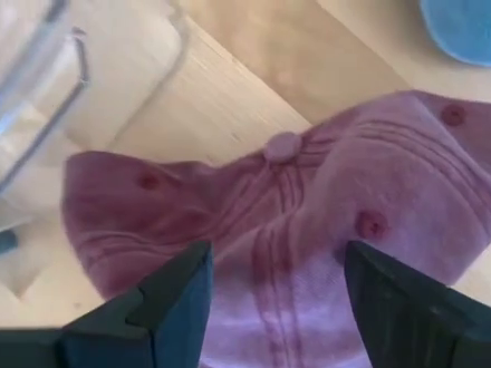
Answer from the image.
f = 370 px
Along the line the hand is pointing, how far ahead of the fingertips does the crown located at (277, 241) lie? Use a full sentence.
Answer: Along where the gripper points, the separation between its tips and the crown located at (277, 241) is 15 millimetres.
